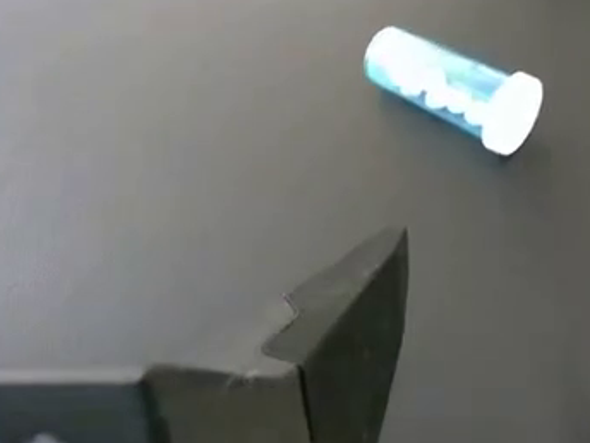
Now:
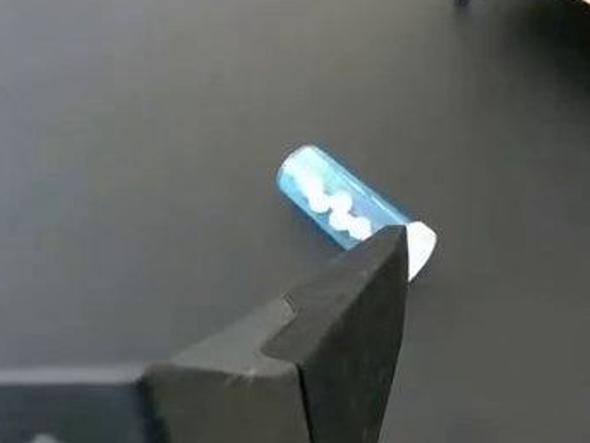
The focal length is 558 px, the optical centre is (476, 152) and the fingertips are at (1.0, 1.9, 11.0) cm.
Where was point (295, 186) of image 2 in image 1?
[384, 74]
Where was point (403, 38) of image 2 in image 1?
out of view
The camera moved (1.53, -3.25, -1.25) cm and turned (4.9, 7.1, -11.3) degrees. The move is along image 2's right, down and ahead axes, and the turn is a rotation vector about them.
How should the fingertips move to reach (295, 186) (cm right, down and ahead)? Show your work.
Same point in image 1: (384, 74)
Lens distortion: small
Without the rotation = (384, 74) rotated by (-4.9, -7.1, 11.3) degrees = (326, 97)
Parallax in y = 97 - 186 = -89 px
Pixels from centre = 97 - 152 = -55 px
Depth = (focal length · move down - pixels from centre · move ahead) / parallax = (558 · (-3.25) - (-55) · (-1.25)) / (-89) = (-1813.5 - 68.75) / (-89) = -1882.25 / (-89) = 21.1 cm
Right of the camera = (x - centre x) · depth / focal length = (295 - 476) · 21.1 / 558 = -6.8 cm
Down from the camera = (y - centre y) · depth / focal length = (186 - 152) · 21.1 / 558 = 1.3 cm
Offset = (right, down, depth) - fingertips = (-6.8, 1.3, 21.1) - (1.0, 1.9, 11.0) = (-7.8, -0.6, 10.1) cm
Between the fingers? no
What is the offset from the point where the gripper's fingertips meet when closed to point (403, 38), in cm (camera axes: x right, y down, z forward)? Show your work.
Same point in image 1: out of view, so can't triangulate
Depth ≈ 30.3 cm
Right of the camera = (x - centre x) · depth / focal length = (403 - 476) · 30.3 / 558 = -4.0 cm
Down from the camera = (y - centre y) · depth / focal length = (38 - 152) · 30.3 / 558 = -6.2 cm
Offset = (right, down, depth) - fingertips = (-4.0, -6.2, 30.3) - (1.0, 1.9, 11.0) = (-5.0, -8.1, 19.3) cm
Between the fingers? no
